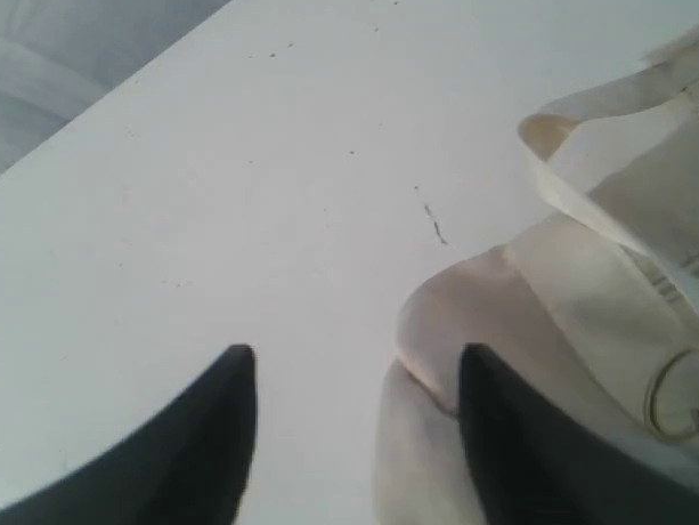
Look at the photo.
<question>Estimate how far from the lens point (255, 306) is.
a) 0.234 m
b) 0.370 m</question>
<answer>b)</answer>
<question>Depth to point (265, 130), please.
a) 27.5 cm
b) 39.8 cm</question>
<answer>b)</answer>
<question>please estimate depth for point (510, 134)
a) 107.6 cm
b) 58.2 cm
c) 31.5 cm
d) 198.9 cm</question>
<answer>c)</answer>
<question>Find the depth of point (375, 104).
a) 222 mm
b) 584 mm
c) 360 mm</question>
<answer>c)</answer>
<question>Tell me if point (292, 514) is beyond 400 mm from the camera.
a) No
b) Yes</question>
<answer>a)</answer>
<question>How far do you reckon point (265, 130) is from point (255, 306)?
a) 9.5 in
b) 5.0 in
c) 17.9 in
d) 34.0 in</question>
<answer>b)</answer>
